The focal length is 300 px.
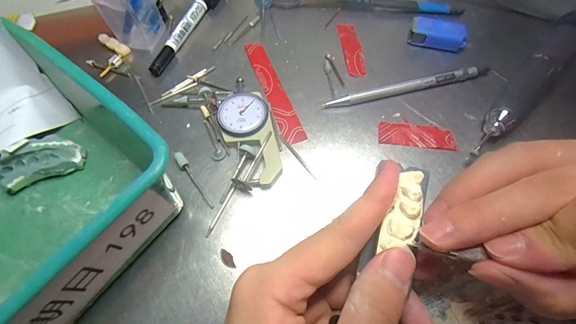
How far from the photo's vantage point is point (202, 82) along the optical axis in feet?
0.822

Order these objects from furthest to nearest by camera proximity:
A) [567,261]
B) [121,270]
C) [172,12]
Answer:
[172,12] > [121,270] > [567,261]

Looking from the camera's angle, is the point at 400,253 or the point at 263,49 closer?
the point at 400,253

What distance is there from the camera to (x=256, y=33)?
28.2 cm

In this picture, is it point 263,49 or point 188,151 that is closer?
point 188,151

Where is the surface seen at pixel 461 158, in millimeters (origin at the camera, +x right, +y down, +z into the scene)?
(123, -3, 215)

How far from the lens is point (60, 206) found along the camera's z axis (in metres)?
0.199

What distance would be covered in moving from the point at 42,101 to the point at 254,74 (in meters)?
0.160

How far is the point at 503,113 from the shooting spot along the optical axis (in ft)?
0.683

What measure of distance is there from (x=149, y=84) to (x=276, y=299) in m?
0.215

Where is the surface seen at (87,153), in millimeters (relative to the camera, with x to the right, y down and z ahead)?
(-144, -6, 218)

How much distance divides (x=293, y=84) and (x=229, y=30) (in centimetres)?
9.2

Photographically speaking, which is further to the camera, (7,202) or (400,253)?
(7,202)

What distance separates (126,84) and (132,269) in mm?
156

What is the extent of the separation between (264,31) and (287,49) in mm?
32

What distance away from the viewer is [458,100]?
24.1cm

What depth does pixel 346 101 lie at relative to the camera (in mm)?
236

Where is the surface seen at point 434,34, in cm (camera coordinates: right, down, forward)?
(12.6, -10.9, 25.9)

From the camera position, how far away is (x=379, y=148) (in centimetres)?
22.1

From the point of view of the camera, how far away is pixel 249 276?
122 millimetres

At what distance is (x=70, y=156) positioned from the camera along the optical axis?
0.208 meters

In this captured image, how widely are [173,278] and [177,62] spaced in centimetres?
18.6

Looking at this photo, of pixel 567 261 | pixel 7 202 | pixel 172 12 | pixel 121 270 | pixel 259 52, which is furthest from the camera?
pixel 172 12
